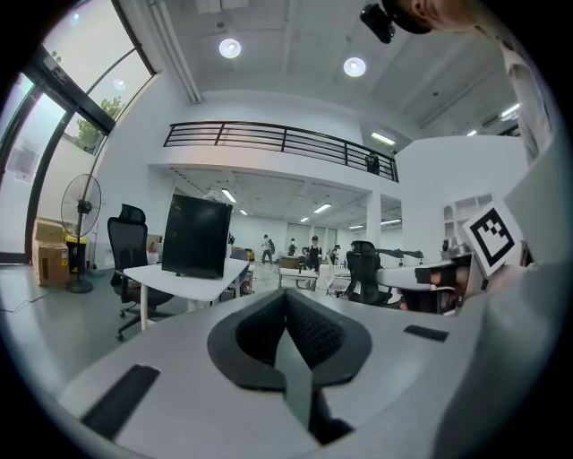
Which of the fridge at pixel (x=197, y=238) and pixel (x=364, y=153) is at the front, depth-wise?
fridge at pixel (x=197, y=238)
What is the depth separation between pixel (x=351, y=112) and pixel (x=389, y=220), the farther of the two, in cm?
173
How far does the camera sit from pixel (x=164, y=193), in cm?
303
Let me know the depth of pixel (x=182, y=265). I need it in cm.
68
